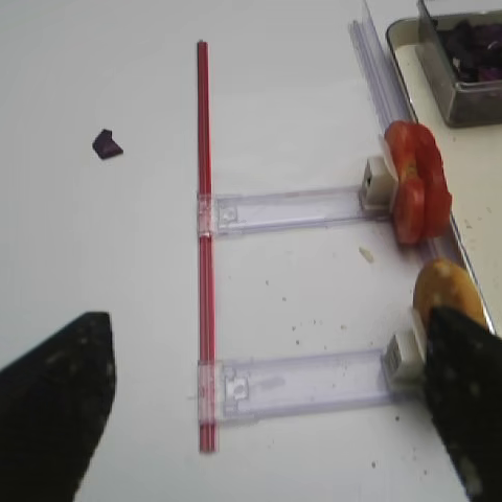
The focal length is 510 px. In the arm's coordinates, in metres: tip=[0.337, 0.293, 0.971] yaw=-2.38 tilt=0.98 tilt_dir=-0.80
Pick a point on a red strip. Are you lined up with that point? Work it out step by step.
Red strip: at (206, 271)
Where the gripper would land if lowered vertically: (268, 487)
Error right in the image: about -0.046 m
Error up in the image: about 0.146 m
Image right, in the arm's axes = (cos(yaw), sin(yaw)) = (cos(-2.38), sin(-2.38)) = (-0.724, -0.690)
Image up, in the arm's axes = (-sin(yaw), cos(yaw)) = (0.690, -0.724)
Move = error right * image right + error up * image up = -0.046 * (-0.724, -0.690) + 0.146 * (0.690, -0.724) = (0.134, -0.074) m
New position = tip + move = (0.337, 0.293) + (0.134, -0.074) = (0.471, 0.219) m
Length of the move = sqrt(0.134^2 + (-0.074)^2) = 0.153 m
Lined up (within 0.02 m)? 0.153 >= 0.02, so no
